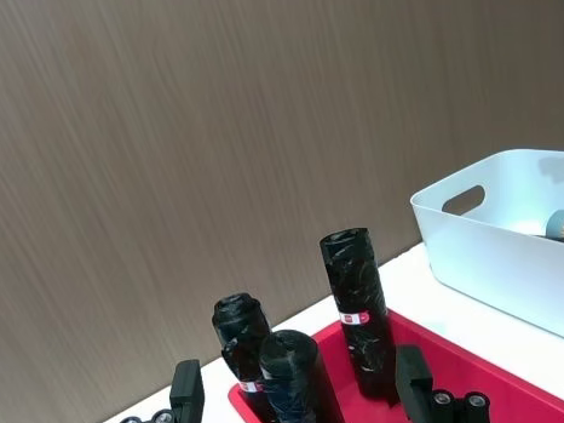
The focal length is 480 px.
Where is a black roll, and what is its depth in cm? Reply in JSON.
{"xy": [299, 390], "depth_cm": 30.3}
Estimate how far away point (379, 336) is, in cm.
44.1
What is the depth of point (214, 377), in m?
0.586
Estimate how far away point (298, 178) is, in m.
0.621
